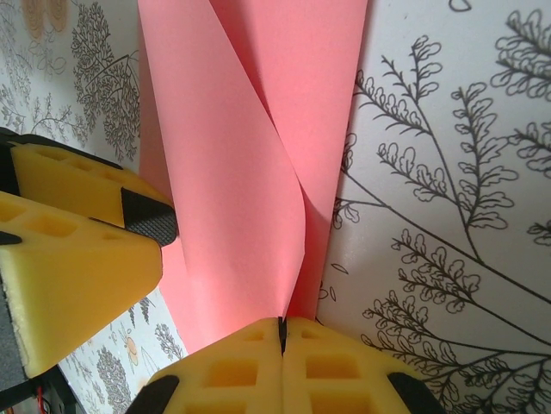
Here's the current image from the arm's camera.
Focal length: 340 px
State the gripper-frame displacement from the fingertips to the slim salmon-pink paper plane at (247, 78). Give it in centimeters. Answer: left: 0.9 centimeters, up: 6.5 centimeters, forward: 2.8 centimeters
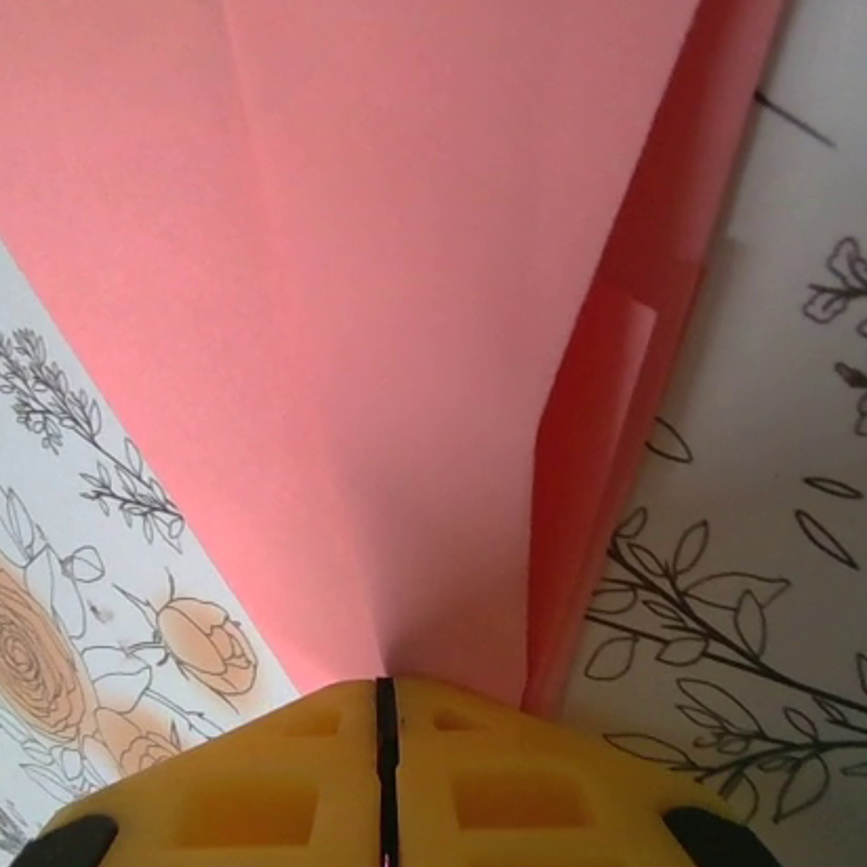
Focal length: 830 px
State the gripper-frame displacement from the fingertips to the slim salmon-pink paper plane at (354, 179). Give it in centimeters. Answer: left: 0.3 centimeters, up: 5.9 centimeters, forward: 0.5 centimeters
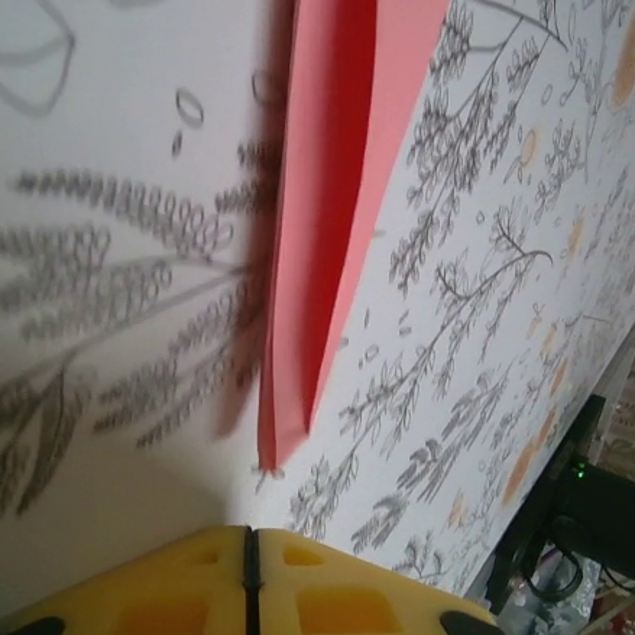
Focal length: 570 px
State the gripper-frame displacement from the fingertips to the pink paper at (362, 51). Give it in centimeters. Answer: right: 1.3 centimeters, up: 7.5 centimeters, forward: 0.9 centimeters
